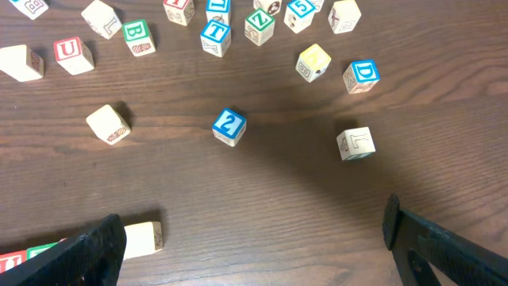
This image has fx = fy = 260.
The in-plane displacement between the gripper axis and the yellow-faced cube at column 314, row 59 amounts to 8 centimeters right and 3 centimeters up.
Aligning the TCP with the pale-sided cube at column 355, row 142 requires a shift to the right.
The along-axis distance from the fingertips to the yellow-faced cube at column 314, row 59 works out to 27 centimeters.
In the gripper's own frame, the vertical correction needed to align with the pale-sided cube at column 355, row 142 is 5 centimeters down.
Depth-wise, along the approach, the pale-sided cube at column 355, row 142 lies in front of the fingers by 19 centimeters.
